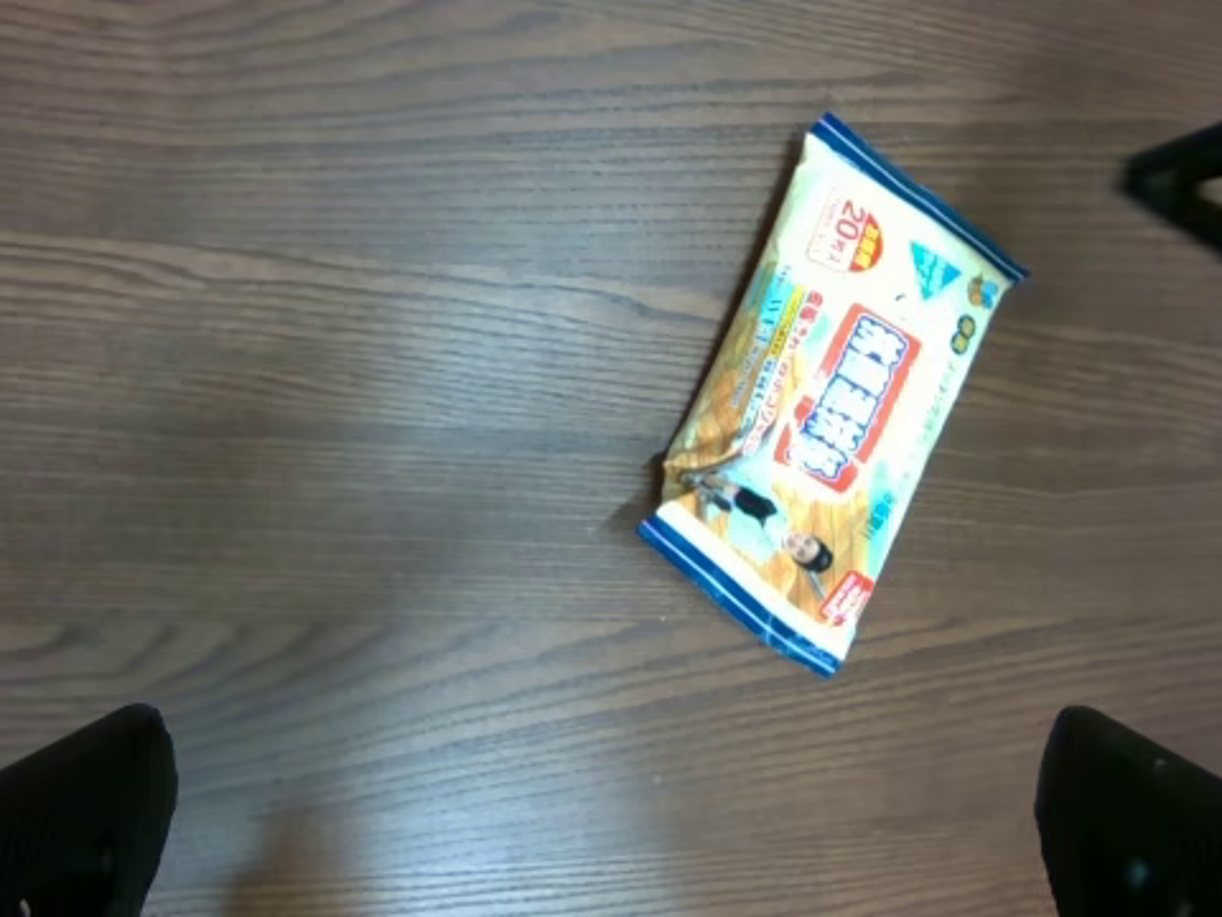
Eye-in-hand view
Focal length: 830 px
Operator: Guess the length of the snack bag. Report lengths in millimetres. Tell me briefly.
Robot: Around 234 mm long.
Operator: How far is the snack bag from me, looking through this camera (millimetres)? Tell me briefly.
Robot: Approximately 407 mm.
